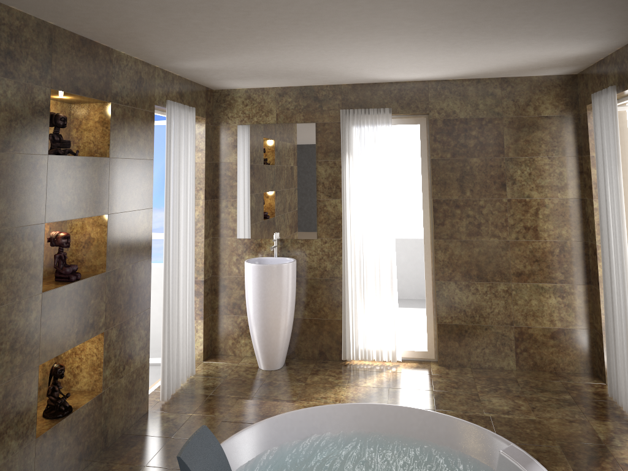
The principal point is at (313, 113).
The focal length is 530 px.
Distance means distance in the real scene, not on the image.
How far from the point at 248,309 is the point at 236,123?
5.59 feet

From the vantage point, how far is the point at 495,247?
4.59 m

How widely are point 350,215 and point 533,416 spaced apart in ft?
6.64

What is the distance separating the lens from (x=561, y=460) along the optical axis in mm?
2842

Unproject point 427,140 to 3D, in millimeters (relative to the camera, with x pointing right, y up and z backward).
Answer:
(1049, -252, -4914)

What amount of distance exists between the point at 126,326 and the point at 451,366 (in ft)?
9.01

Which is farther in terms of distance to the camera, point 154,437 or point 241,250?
point 241,250

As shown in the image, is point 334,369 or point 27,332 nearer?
point 27,332

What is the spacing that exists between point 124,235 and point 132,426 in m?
1.28

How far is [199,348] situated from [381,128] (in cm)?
258

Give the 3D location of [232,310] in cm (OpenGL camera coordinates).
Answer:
(-76, -184, -496)

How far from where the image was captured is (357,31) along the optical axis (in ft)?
10.3

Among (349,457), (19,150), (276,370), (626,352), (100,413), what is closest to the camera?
(19,150)

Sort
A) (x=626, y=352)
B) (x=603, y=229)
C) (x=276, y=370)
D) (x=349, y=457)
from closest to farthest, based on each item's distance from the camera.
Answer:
(x=349, y=457), (x=626, y=352), (x=603, y=229), (x=276, y=370)

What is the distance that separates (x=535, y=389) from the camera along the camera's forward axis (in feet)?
13.3

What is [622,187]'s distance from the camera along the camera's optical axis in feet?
11.9

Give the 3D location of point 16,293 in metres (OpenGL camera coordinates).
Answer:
(-1.44, -0.87, -2.57)

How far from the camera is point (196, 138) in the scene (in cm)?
499

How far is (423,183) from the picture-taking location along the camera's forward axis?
4.86 meters

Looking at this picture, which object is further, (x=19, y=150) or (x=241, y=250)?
(x=241, y=250)

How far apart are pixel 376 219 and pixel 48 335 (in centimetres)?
280

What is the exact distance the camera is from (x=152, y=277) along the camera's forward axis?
4844 millimetres

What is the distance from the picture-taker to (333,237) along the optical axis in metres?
4.86
